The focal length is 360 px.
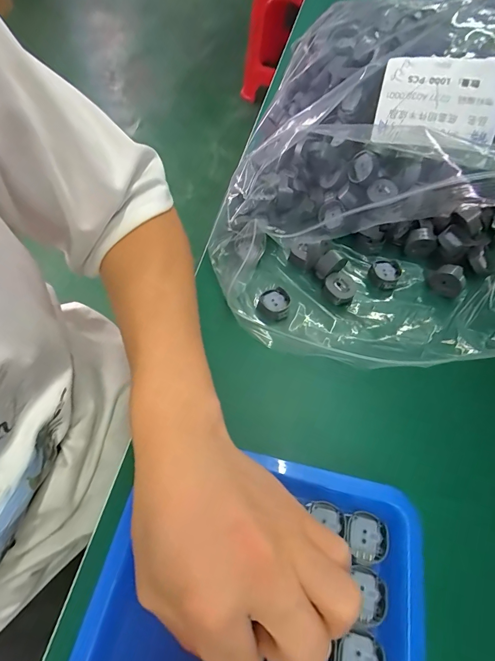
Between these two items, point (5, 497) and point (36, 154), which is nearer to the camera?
point (36, 154)

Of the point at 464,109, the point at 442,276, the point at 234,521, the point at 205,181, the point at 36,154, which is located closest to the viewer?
the point at 234,521

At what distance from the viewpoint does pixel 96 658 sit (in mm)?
183

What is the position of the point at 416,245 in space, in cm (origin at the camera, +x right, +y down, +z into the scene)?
(15.9, -8.0, 33.4)

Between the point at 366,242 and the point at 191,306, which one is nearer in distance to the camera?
the point at 191,306

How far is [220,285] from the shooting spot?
319mm

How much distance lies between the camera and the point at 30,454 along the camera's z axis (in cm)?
26.3

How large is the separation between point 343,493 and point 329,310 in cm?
15.0

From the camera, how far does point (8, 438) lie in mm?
255

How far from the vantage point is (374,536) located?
22.4cm

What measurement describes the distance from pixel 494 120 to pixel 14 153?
311 millimetres

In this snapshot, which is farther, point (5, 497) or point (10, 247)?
point (5, 497)

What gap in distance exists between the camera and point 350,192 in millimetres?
338

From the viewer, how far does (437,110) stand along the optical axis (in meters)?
0.24

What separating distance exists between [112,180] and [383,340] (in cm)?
23.9

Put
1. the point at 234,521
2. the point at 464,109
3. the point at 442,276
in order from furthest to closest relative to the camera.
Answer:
the point at 442,276
the point at 464,109
the point at 234,521

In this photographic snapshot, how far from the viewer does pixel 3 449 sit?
0.25 metres

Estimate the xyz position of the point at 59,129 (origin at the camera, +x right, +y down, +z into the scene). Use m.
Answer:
(-0.113, -0.121, 0.214)

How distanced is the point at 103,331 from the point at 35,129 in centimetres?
24.0

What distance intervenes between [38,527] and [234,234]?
12.02 inches

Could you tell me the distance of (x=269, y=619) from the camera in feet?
0.50

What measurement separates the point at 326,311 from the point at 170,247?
5.59 inches

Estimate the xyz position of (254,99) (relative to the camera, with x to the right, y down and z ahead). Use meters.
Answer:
(0.030, -0.987, 1.522)
